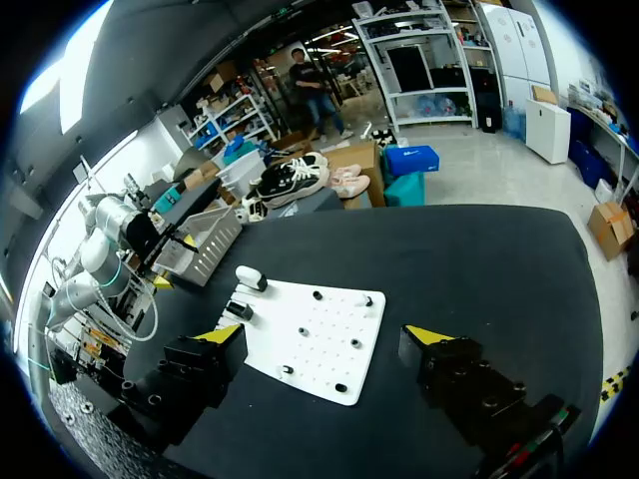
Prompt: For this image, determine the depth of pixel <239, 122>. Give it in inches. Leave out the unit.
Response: 121.8

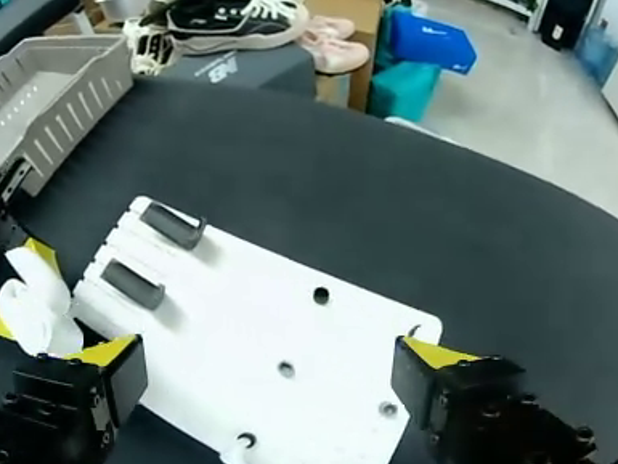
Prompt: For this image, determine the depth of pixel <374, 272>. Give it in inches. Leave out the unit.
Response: 10.8

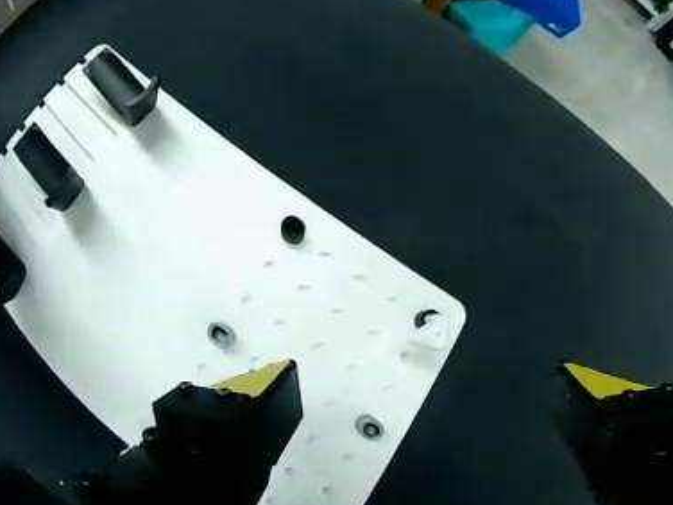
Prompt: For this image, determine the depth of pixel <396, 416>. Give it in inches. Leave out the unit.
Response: 6.8

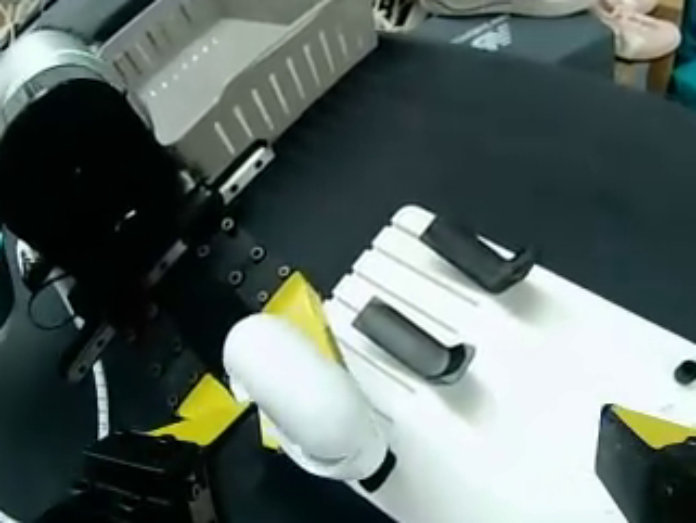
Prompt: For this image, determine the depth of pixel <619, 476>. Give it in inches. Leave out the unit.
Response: 3.2

